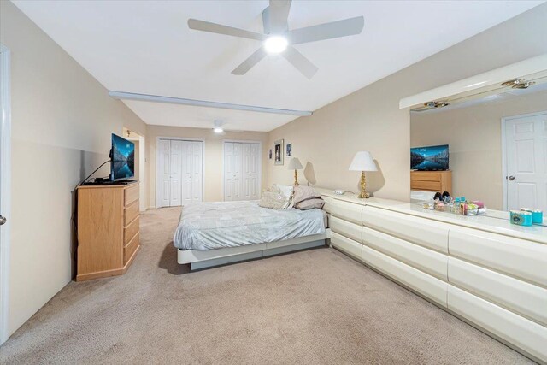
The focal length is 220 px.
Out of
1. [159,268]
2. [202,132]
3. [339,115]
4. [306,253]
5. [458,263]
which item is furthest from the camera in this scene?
[202,132]

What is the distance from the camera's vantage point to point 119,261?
2314 millimetres

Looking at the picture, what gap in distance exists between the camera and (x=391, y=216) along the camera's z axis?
2158 mm

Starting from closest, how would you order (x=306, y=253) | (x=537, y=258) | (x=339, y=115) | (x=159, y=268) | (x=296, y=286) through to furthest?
(x=537, y=258) < (x=296, y=286) < (x=159, y=268) < (x=306, y=253) < (x=339, y=115)

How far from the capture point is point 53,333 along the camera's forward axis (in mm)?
1510

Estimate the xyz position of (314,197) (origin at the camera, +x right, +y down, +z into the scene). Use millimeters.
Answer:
(620, 222, 3297)

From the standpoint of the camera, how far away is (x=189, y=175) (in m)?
6.21

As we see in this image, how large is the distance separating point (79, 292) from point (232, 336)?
160cm

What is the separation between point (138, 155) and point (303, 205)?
533 cm

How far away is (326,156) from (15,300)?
3.98 meters

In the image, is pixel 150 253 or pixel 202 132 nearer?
pixel 150 253

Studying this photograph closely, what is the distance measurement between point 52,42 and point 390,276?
3.87 m

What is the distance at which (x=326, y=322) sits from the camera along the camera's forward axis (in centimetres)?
162

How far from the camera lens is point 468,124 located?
1.97 metres

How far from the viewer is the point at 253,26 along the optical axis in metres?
1.79

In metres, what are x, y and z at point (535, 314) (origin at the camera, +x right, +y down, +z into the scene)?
(1.53, 0.77, 1.26)

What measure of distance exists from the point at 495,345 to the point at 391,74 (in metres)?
2.70

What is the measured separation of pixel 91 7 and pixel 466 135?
323cm

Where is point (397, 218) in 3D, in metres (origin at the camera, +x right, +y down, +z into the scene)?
(1.21, 0.35, 2.11)

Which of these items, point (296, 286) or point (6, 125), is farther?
point (296, 286)

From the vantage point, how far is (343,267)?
8.21 ft

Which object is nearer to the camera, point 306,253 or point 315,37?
point 315,37

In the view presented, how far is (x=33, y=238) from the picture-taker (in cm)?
170
